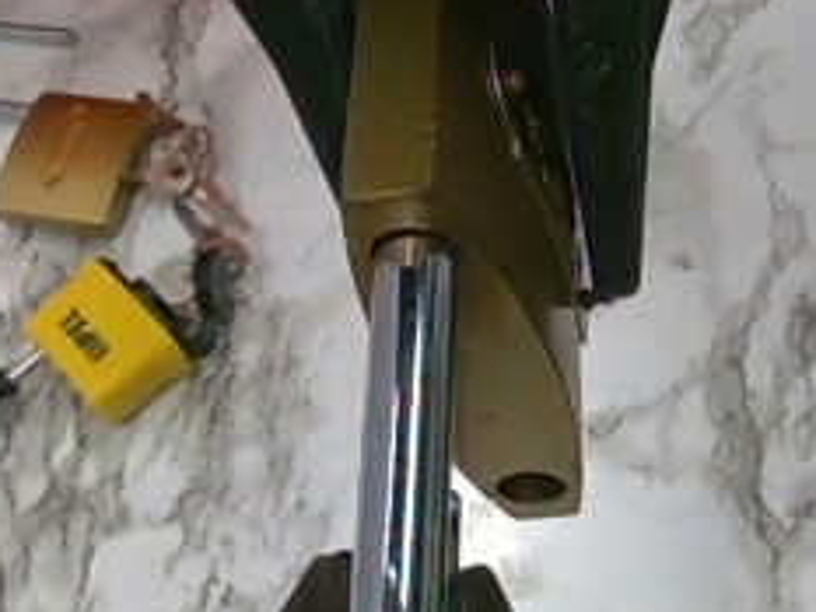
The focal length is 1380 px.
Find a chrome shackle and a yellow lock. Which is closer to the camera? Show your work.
Chrome shackle: pixel (400, 442), depth ≈ 11.4 cm
Yellow lock: pixel (113, 337), depth ≈ 44.5 cm
Comparison: 11.4 < 44.5
Answer: chrome shackle
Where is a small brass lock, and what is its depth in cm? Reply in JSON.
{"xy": [68, 155], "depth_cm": 49.5}
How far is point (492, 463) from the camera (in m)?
0.165
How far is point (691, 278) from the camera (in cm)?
47.3
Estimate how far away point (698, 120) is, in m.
0.504
